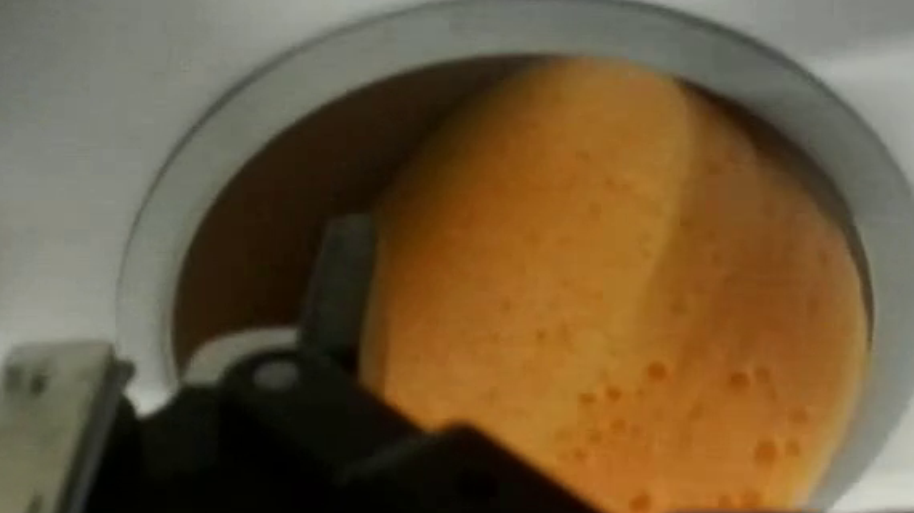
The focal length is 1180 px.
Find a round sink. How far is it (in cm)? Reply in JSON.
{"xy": [534, 20], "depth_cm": 21.0}
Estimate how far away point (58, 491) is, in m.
0.096
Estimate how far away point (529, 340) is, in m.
0.206
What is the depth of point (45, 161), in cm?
22.5
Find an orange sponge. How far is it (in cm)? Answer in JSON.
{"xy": [621, 279], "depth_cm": 20.7}
